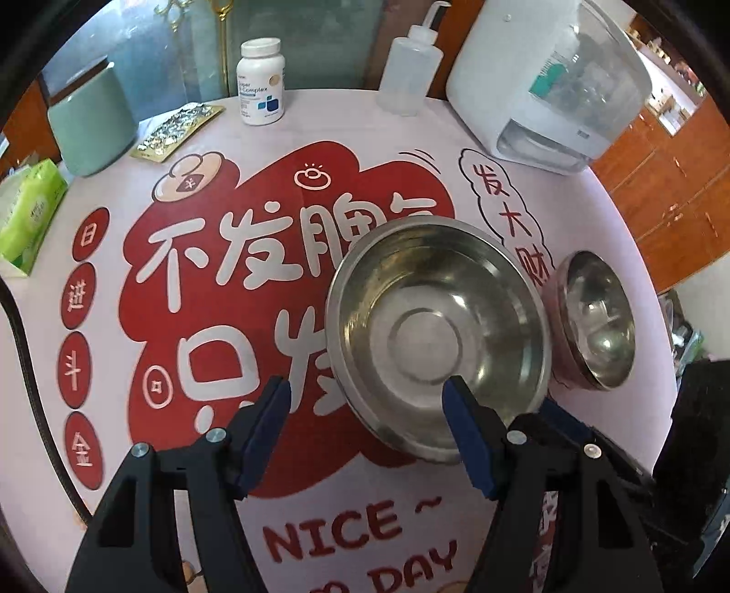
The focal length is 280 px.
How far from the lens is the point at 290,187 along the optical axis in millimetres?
226

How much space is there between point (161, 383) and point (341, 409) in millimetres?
128

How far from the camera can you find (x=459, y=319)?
20.9 centimetres

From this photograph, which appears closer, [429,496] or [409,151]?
[429,496]

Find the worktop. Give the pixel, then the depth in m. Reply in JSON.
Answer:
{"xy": [320, 137], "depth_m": 0.257}

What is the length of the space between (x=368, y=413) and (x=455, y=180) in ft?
0.843

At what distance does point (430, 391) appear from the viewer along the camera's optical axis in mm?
188

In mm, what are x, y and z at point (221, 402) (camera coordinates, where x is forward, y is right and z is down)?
(159, -93, 60)

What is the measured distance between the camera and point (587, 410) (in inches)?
8.25

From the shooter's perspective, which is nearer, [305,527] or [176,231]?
[305,527]

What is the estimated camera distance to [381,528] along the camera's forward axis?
148mm

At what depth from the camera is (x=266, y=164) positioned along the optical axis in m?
0.231

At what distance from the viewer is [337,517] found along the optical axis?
5.80 inches

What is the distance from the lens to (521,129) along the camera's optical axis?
0.804 feet

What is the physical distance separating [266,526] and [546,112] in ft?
1.494

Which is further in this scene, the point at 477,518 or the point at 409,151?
the point at 409,151

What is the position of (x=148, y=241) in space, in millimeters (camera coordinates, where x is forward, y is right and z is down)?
(183, -184, -58)

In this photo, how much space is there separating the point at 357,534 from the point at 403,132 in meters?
0.393

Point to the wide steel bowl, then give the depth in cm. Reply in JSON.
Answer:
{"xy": [438, 338], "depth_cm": 20.3}
